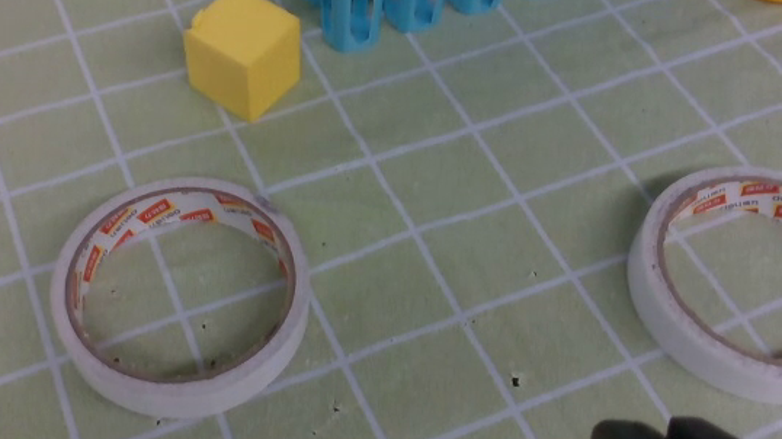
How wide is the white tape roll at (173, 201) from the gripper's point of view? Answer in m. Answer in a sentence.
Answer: To fit around the white tape roll at (173, 201), the fingers should spread 0.096 m.
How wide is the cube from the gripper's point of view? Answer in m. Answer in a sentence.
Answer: To fit around the cube, the fingers should spread 0.057 m.
